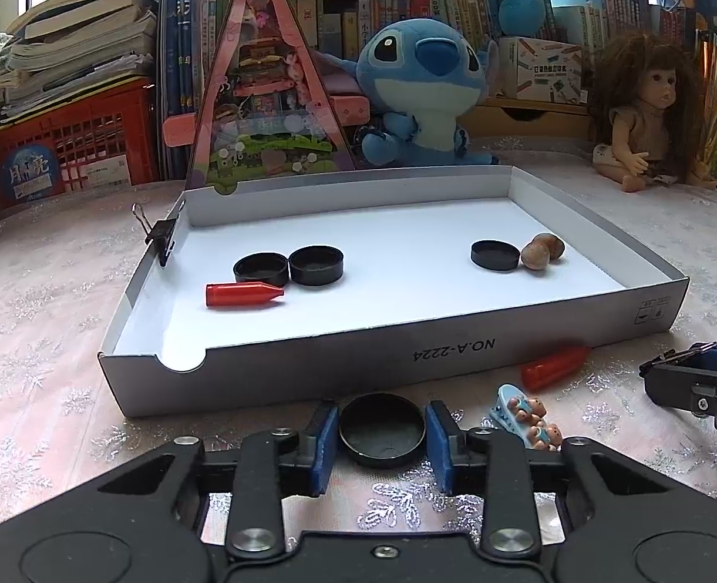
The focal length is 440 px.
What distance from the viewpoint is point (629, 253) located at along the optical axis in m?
0.25

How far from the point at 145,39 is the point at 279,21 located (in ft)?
0.61

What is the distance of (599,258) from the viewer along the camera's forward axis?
280mm

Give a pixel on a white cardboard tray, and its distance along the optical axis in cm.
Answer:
(330, 357), 17.1 cm

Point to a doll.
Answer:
[647, 113]

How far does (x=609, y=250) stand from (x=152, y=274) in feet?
0.98

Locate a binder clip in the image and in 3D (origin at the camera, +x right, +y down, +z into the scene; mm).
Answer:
[162, 234], at (-125, -37, 260)

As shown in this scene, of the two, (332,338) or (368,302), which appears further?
(368,302)

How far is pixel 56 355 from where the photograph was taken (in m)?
0.21

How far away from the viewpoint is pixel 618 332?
0.660 feet

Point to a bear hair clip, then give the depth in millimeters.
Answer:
(527, 416), 155 millimeters

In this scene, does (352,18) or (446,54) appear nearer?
(446,54)

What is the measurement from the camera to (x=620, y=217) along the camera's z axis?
0.38 meters

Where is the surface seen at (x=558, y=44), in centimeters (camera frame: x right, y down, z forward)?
(28.9, -37.1, 52.6)

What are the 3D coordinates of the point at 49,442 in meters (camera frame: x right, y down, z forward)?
(-0.141, 0.066, 0.153)

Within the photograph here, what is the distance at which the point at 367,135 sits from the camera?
440 mm

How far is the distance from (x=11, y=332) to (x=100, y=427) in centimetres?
14.1

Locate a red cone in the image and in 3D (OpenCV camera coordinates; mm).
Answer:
(242, 295), at (-65, 2, 241)

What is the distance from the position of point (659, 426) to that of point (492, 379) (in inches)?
3.26

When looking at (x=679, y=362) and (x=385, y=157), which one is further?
(x=385, y=157)

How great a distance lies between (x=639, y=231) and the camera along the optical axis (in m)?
0.35

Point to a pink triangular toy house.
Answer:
[265,96]

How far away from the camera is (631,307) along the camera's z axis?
19.4cm
